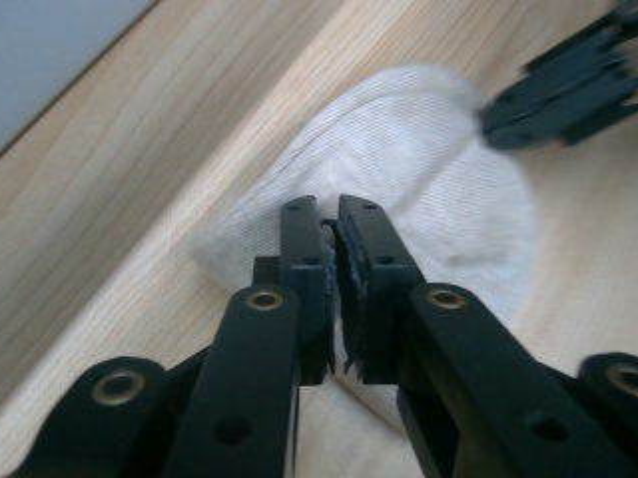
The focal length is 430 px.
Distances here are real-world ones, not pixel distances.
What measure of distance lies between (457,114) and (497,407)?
10.6cm

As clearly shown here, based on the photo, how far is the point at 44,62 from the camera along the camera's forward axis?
11.3 cm

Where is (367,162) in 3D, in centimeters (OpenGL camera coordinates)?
(1.3, 2.1, -12.1)

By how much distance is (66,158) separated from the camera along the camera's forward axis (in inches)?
4.71

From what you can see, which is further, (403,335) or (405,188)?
(405,188)

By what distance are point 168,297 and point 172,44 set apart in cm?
8.0

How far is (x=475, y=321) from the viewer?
6.8 cm

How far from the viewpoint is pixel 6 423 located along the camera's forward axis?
104 mm

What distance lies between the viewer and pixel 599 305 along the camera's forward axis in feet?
0.506

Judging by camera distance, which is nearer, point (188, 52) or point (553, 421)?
point (553, 421)

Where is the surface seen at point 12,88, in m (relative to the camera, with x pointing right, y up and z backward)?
(-0.081, 0.040, -0.110)

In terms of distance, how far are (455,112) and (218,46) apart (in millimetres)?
78

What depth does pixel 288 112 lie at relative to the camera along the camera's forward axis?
0.458ft

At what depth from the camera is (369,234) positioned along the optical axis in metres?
0.087

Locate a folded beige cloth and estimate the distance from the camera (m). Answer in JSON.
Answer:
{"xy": [411, 150], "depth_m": 0.127}

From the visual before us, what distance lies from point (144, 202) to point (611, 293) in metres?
0.160

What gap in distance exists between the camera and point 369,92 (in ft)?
0.426

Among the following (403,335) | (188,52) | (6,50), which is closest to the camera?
(403,335)
